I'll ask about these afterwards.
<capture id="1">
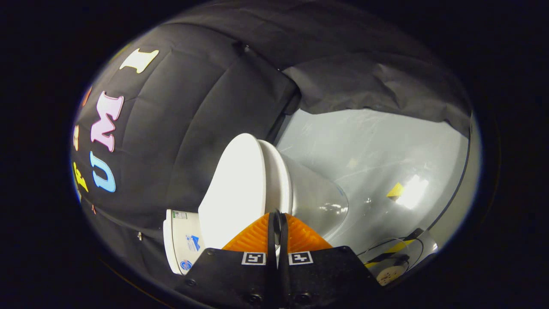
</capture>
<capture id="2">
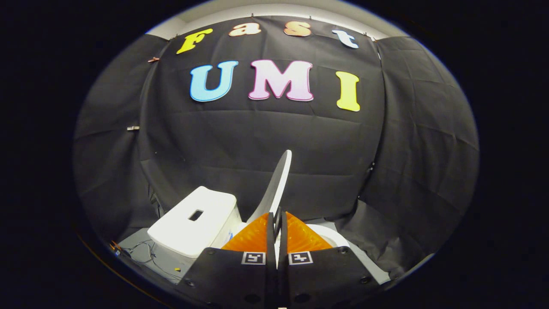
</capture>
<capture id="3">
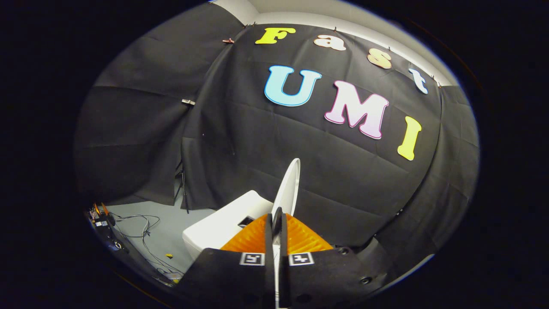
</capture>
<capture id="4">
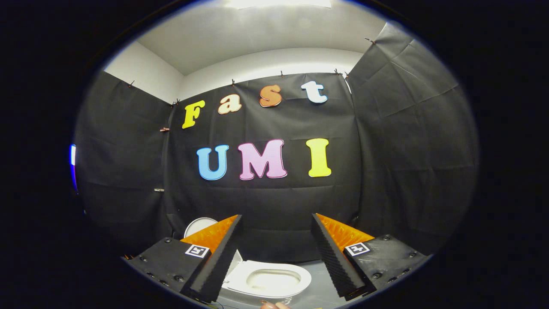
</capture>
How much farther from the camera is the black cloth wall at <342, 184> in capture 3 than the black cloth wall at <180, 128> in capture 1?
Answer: 19 centimetres
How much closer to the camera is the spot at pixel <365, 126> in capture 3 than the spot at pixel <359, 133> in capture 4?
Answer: 30 centimetres
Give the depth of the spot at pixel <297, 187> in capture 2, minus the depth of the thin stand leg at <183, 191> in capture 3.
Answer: -20 centimetres
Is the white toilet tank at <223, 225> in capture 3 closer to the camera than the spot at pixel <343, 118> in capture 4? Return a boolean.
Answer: true
